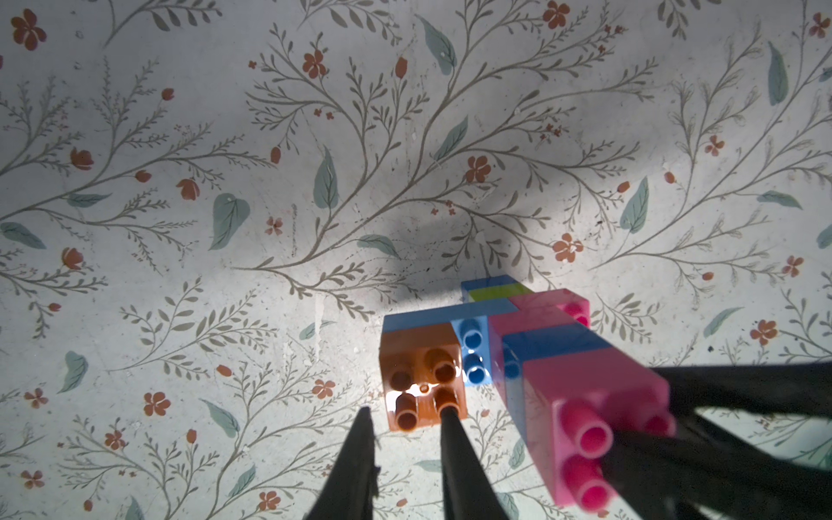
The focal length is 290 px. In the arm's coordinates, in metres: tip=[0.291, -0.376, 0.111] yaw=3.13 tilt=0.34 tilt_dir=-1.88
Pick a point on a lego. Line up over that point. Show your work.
Lego: pixel (420, 354)
Where the gripper would land: (412, 396)
Error right in the picture ≈ 0.003 m
Error up in the picture ≈ 0.014 m
Picture right, in the arm's axes = (cos(yaw), sin(yaw)) = (cos(3.13), sin(3.13)) = (-1.000, 0.012)
Picture up, in the arm's axes = (-sin(yaw), cos(yaw)) = (-0.012, -1.000)
Move = error right × picture right + error up × picture up = 0.003 × (-1.000, 0.012) + 0.014 × (-0.012, -1.000) = (-0.003, -0.014) m
Goal = tip + move = (0.291, -0.376) + (-0.003, -0.014) = (0.288, -0.390) m
Length of the move = √((-0.003)² + (-0.014)²) = 0.014 m
Lined up already (within 0.02 m)? 0.014 < 0.02, so yes
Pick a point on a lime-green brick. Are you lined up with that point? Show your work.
Lime-green brick: pixel (489, 293)
Where the gripper would land: (412, 396)
Error right in the picture ≈ 0.046 m
Error up in the picture ≈ 0.025 m
Picture right, in the arm's axes = (cos(yaw), sin(yaw)) = (cos(3.13), sin(3.13)) = (-1.000, 0.012)
Picture up, in the arm's axes = (-sin(yaw), cos(yaw)) = (-0.012, -1.000)
Move = error right × picture right + error up × picture up = 0.046 × (-1.000, 0.012) + 0.025 × (-0.012, -1.000) = (-0.046, -0.024) m
Goal = tip + move = (0.291, -0.376) + (-0.046, -0.024) = (0.245, -0.400) m
Length of the move = √((-0.046)² + (-0.024)²) = 0.052 m
Lined up (within 0.02 m)? 0.052 ≥ 0.02, so no
